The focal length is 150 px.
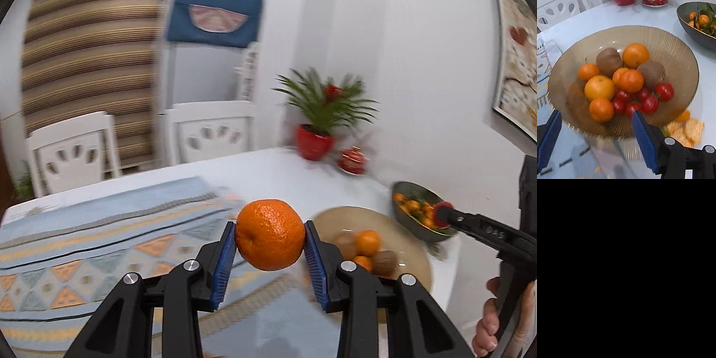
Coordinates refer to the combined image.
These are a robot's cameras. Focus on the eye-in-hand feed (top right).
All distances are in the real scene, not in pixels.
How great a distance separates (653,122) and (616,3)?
61.7 centimetres

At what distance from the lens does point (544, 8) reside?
590 millimetres

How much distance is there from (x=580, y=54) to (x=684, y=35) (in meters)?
0.316

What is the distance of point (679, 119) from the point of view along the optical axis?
225 millimetres

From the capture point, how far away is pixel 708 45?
0.298 metres

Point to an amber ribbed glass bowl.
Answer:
(671, 43)

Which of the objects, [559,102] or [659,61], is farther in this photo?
[659,61]

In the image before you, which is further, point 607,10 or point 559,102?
point 607,10

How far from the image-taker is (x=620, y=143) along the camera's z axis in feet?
0.747

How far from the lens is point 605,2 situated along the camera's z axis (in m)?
0.691

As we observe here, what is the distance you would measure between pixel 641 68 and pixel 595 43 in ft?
0.444

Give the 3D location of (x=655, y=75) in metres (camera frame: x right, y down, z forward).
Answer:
(0.052, -0.025, 0.255)

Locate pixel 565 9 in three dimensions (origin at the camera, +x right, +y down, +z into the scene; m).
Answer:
(-0.319, -0.439, 0.658)

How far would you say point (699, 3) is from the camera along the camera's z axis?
1.308 feet

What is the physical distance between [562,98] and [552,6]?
639 millimetres

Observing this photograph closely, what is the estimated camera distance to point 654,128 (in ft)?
0.320

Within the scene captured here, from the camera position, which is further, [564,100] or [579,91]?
[579,91]

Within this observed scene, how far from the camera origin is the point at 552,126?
3.47 inches
